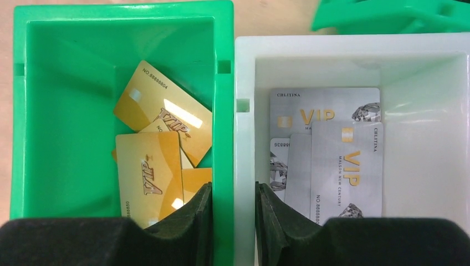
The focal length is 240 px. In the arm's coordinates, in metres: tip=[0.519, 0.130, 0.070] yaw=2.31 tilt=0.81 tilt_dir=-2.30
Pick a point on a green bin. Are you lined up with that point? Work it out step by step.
Green bin: pixel (82, 45)
Spot straight below the gripper: (235, 194)
Error right in the image: about -0.100 m
Error up in the image: about 0.097 m
Image right, in the arm's axes = (cos(yaw), sin(yaw)) = (cos(2.31), sin(2.31)) = (-0.674, 0.739)
Image up, in the arm's axes = (-sin(yaw), cos(yaw)) = (-0.739, -0.674)
Move = error right * image right + error up * image up = -0.100 * (-0.674, 0.739) + 0.097 * (-0.739, -0.674) = (-0.004, -0.139) m
New position = tip + move = (0.519, 0.130) + (-0.004, -0.139) = (0.515, -0.009) m
Length of the move = sqrt((-0.004)^2 + (-0.139)^2) = 0.139 m
Lined up (within 0.02 m)? 0.139 >= 0.02, so no
